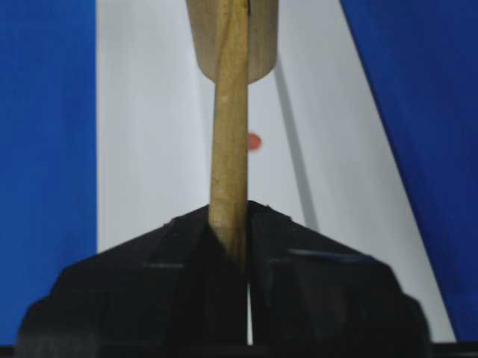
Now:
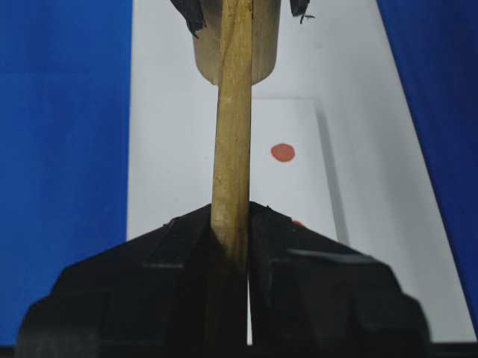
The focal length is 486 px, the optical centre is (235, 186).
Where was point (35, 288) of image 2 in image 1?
[21, 200]
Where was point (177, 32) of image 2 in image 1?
out of view
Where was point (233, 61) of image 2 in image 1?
moved
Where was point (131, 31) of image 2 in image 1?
out of view
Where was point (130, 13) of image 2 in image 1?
out of view
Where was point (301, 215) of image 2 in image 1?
[263, 129]
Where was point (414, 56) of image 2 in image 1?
out of view
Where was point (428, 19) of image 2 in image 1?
out of view
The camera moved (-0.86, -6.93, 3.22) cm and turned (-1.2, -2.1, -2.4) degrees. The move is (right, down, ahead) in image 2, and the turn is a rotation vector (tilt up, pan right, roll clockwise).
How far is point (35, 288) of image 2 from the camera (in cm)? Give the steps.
Same point in image 1: (21, 200)
Lens distortion: small
Corrected for the turn = (21, 200) rotated by (1.2, 2.1, 2.4) degrees = (42, 181)
Shift in y = 181 − 288 = -107 px
Pixels from centre = 181 − 186 = -5 px
Depth = (focal length × move down − pixels from centre × move ahead) ÷ shift = (486 × (-6.93) − (-5) × 3.22) ÷ (-107) = (-3367.98 − (-16.1)) ÷ (-107) = -3351.88 ÷ (-107) = 31.3 cm
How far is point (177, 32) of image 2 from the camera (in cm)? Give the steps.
Same point in image 1: out of view, so can't triangulate
Depth ≈ 41.8 cm
